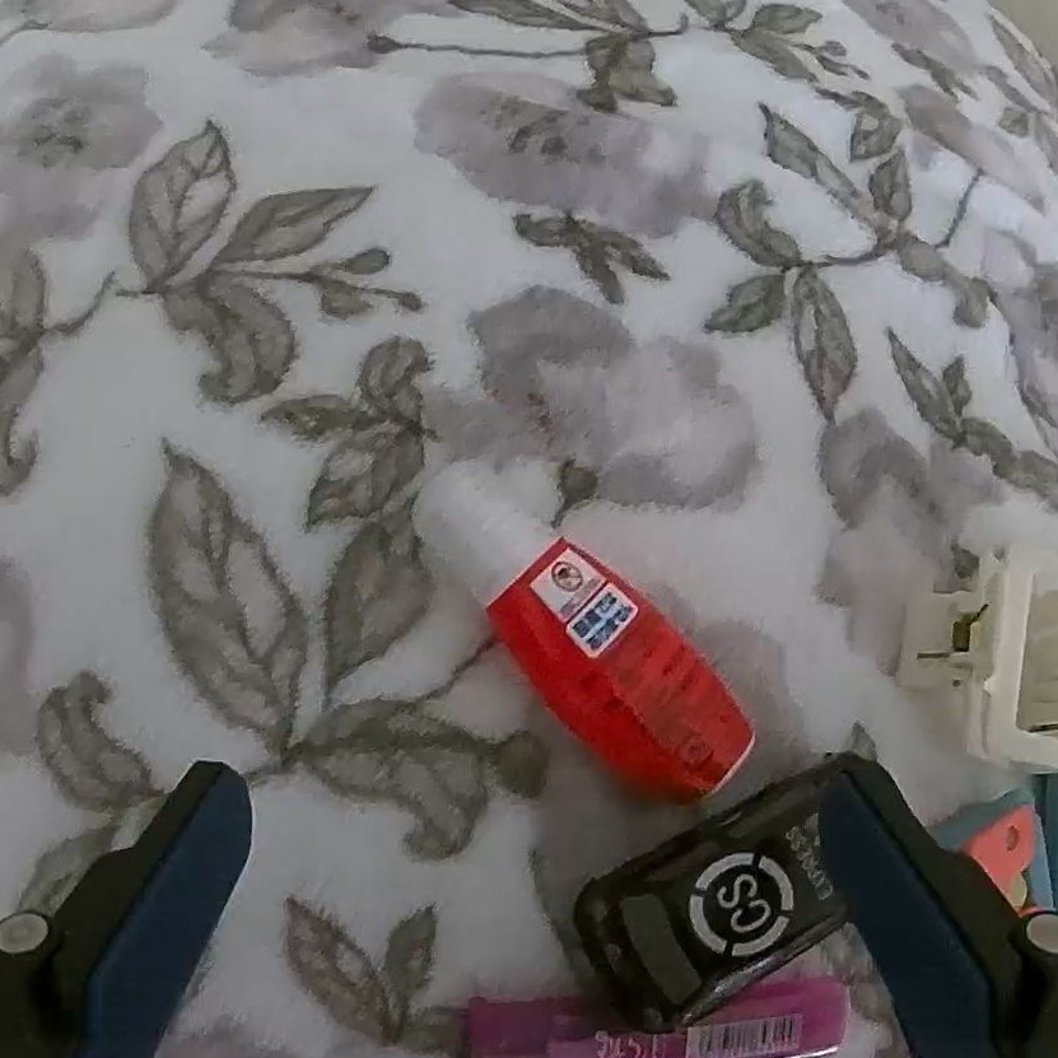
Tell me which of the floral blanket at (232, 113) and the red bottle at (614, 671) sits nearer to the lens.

the red bottle

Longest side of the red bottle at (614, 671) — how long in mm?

76mm

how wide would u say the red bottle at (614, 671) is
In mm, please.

25mm

